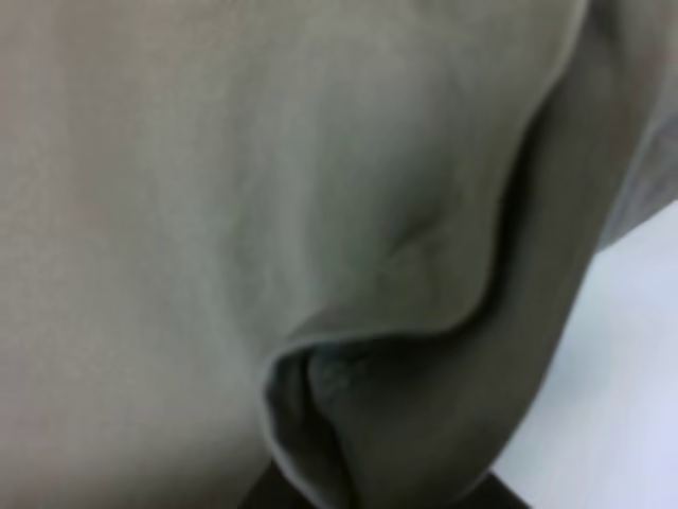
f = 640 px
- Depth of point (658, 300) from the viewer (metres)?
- About 0.290m
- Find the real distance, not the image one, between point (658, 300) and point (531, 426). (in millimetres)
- About 80mm
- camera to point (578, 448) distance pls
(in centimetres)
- About 30.6cm
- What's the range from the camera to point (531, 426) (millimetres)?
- About 291mm
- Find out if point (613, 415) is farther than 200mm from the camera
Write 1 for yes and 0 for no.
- 1
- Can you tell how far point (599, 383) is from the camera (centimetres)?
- About 29.3cm
